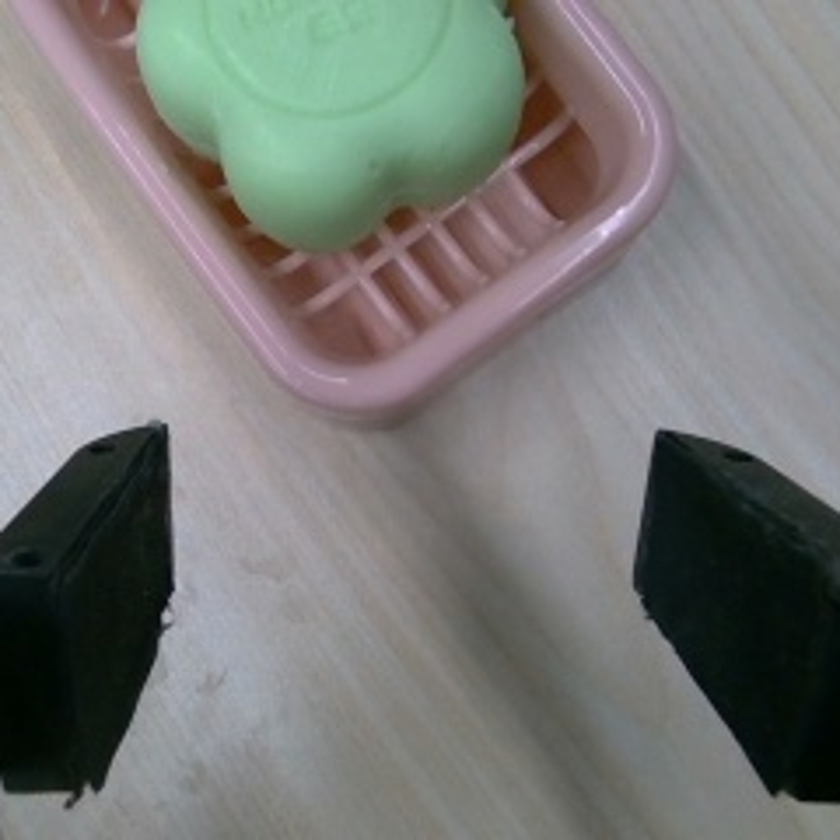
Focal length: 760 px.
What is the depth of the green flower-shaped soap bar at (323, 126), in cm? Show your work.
Actual span ≈ 5.5 cm
Edge pixels: (173, 126), (516, 126)
Span in the image = 516 − 173 = 343 px
Distance from the camera = focal length × actual span / span in the image = 760 × 5.5 / 343 = 12.2 cm
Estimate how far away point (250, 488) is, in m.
0.165
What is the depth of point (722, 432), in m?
0.156
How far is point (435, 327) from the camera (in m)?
0.130
